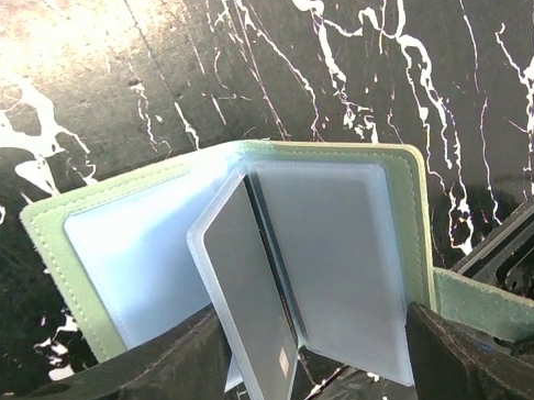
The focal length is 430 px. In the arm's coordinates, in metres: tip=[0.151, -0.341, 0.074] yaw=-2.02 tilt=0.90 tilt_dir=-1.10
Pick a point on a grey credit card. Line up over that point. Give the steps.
Grey credit card: pixel (245, 279)
Where the gripper would land: (273, 293)
Error right in the picture: about -0.020 m
Error up in the picture: about 0.011 m
Picture right, in the arm's axes = (cos(yaw), sin(yaw)) = (cos(-2.02), sin(-2.02)) = (-0.434, -0.901)
Picture up, in the arm's axes = (-sin(yaw), cos(yaw)) = (0.901, -0.434)
Move = error right * picture right + error up * picture up = -0.020 * (-0.434, -0.901) + 0.011 * (0.901, -0.434) = (0.019, 0.013) m
New position = tip + move = (0.151, -0.341) + (0.019, 0.013) = (0.170, -0.328) m
Length of the move = sqrt(0.019^2 + 0.013^2) = 0.023 m
Already lined up (within 0.02 m)? 0.023 >= 0.02, so no
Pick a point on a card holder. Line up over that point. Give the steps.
Card holder: pixel (135, 246)
Where the gripper would land: (273, 293)
Error right in the picture: about -0.047 m
Error up in the picture: about 0.021 m
Picture right, in the arm's axes = (cos(yaw), sin(yaw)) = (cos(-2.02), sin(-2.02)) = (-0.434, -0.901)
Picture up, in the arm's axes = (-sin(yaw), cos(yaw)) = (0.901, -0.434)
Move = error right * picture right + error up * picture up = -0.047 * (-0.434, -0.901) + 0.021 * (0.901, -0.434) = (0.039, 0.033) m
New position = tip + move = (0.151, -0.341) + (0.039, 0.033) = (0.190, -0.308) m
Length of the move = sqrt(0.039^2 + 0.033^2) = 0.051 m
Already lined up (within 0.02 m)? 0.051 >= 0.02, so no
